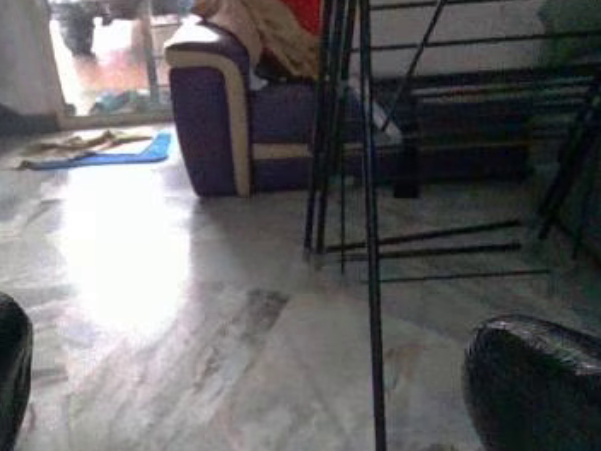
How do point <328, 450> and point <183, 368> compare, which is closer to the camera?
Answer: I'd say point <328, 450>.
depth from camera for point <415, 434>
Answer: About 123 cm from the camera.
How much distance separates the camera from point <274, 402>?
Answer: About 131 cm.
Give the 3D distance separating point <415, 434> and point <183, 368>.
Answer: Around 48 cm, point to point.
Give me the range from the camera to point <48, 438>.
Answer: Depth: 122 cm.
